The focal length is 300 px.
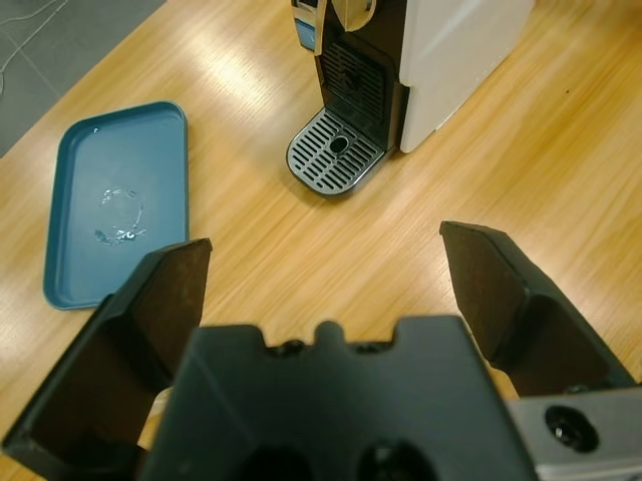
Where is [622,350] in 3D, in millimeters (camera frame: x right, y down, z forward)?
(251, 77, 247)

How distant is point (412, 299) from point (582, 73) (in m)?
0.303

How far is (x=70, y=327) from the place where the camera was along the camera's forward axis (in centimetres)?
32.0

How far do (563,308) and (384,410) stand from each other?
53 mm

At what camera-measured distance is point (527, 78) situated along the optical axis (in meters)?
0.314

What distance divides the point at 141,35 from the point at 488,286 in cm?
54.2

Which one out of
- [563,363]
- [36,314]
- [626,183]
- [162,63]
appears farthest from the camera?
[162,63]

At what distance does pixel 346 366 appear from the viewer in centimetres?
5.0

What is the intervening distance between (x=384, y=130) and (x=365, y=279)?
136 millimetres

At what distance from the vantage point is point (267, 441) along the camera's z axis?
4.1 cm

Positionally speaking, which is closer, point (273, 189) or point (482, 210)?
point (482, 210)

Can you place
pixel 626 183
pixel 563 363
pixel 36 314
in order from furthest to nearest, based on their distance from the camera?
pixel 36 314, pixel 626 183, pixel 563 363

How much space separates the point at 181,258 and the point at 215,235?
0.237m

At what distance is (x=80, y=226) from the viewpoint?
34.7 cm

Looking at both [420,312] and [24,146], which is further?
[24,146]

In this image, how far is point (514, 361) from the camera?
83mm

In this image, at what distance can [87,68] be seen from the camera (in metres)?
1.514

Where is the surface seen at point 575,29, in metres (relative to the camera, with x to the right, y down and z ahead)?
(0.277, -0.258, 0.319)

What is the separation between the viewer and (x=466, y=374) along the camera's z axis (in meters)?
0.048

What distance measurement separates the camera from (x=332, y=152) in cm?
29.6

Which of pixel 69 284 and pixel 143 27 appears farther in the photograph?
pixel 143 27

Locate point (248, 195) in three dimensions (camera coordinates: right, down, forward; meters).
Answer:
(-0.087, -0.070, 0.328)

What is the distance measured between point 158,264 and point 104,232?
0.328 m
